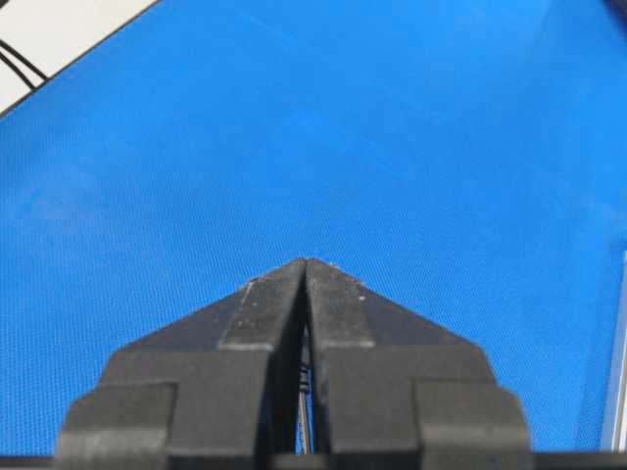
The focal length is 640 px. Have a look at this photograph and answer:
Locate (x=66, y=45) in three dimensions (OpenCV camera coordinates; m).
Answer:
(-0.134, -0.109, 0.350)

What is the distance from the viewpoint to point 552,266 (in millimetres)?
302

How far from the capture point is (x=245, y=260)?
0.266 meters

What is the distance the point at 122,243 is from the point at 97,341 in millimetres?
45

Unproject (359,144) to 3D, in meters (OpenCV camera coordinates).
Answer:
(0.025, -0.051, 0.326)

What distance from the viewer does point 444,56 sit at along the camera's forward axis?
39.2 centimetres

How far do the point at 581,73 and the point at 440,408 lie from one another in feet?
1.292

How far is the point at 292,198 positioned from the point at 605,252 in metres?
0.159

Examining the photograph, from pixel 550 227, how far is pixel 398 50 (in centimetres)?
14.4

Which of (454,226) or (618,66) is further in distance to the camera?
(618,66)

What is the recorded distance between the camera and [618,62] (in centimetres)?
43.3

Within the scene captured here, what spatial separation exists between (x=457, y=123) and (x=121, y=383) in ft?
0.992

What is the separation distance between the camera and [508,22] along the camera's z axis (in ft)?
1.429

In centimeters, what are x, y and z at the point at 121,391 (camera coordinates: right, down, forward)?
(-2.4, 1.9, 8.2)

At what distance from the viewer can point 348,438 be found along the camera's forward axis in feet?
0.256

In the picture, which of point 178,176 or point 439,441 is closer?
point 439,441

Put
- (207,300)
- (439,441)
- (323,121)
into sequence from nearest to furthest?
(439,441) < (207,300) < (323,121)

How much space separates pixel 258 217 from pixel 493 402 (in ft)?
0.691

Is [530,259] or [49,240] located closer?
[49,240]

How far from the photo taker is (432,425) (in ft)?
0.255

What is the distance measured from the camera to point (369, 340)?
99 millimetres

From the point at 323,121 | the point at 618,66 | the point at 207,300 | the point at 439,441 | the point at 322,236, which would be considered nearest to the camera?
the point at 439,441

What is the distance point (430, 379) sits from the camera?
84 millimetres
